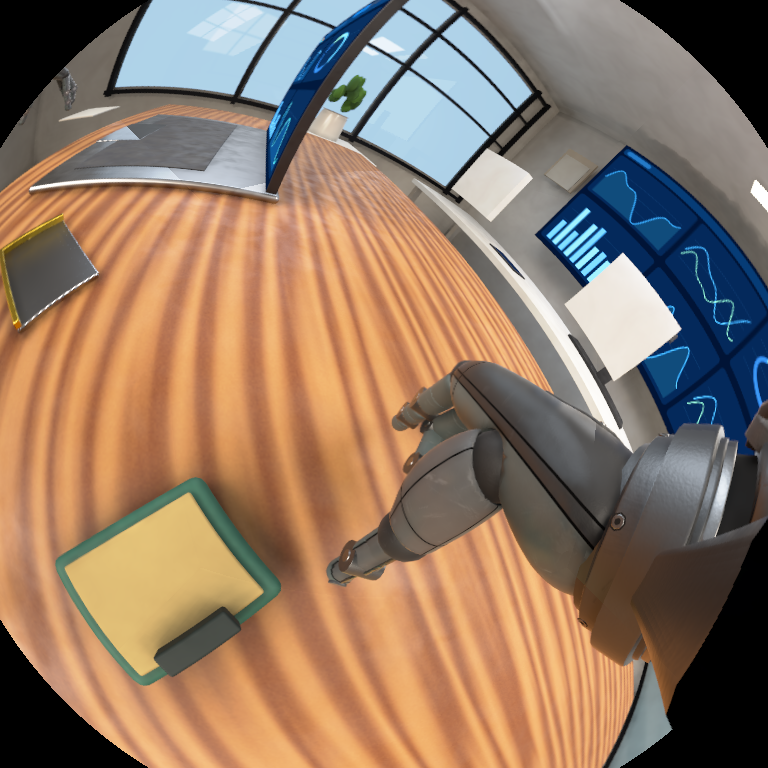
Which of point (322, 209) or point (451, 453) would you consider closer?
point (451, 453)

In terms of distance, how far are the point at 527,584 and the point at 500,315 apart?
68.6 centimetres

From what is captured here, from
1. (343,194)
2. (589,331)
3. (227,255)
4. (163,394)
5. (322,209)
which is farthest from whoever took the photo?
(589,331)

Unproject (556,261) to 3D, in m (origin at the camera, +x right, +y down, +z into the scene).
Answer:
(2.109, -1.498, 2.620)

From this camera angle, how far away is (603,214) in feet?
5.148

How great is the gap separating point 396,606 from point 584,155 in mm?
4496

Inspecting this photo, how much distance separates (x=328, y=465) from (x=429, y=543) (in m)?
0.138

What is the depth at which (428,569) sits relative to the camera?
0.204 metres

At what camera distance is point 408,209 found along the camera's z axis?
0.908 m

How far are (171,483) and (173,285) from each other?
0.198 metres

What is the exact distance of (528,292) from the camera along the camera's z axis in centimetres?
160.9

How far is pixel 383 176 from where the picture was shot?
3.840ft

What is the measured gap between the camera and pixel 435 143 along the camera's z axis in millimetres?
2447

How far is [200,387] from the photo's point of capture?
183 mm

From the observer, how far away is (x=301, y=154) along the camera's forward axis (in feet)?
2.351

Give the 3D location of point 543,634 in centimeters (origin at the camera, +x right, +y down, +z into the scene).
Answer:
(21.9, 34.4, 21.1)

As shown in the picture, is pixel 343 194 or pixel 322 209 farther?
pixel 343 194

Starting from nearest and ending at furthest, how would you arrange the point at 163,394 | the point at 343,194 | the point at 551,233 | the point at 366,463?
the point at 163,394 → the point at 366,463 → the point at 343,194 → the point at 551,233

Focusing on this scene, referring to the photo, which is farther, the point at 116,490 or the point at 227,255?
the point at 227,255

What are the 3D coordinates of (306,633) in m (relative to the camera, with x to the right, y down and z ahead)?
(-0.054, 0.173, 0.126)

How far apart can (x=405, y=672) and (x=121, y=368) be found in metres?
0.339

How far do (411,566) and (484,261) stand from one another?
402.6 centimetres

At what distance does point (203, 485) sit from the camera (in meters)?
0.130
